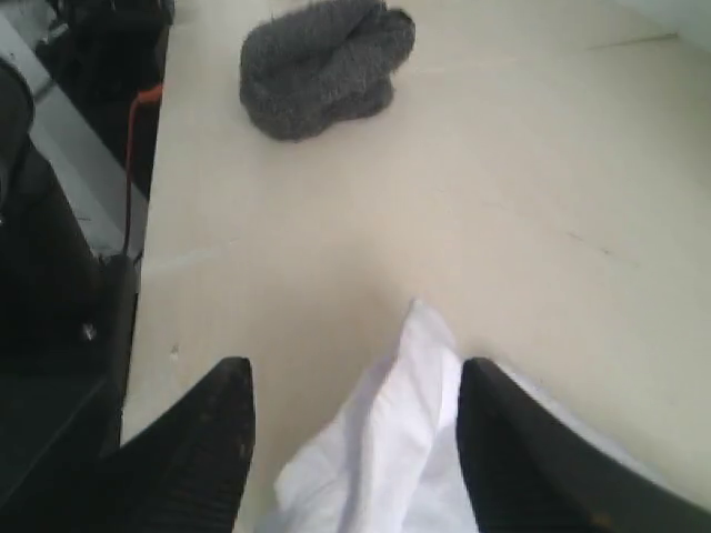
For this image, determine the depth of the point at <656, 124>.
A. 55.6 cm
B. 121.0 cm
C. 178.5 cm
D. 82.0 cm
A
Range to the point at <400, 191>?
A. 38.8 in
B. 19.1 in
B
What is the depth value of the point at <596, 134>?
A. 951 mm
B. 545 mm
B
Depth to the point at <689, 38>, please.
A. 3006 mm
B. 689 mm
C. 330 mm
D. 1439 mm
B
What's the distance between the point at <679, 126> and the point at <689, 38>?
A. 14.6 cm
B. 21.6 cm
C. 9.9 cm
B
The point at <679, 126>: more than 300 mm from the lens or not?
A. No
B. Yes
B
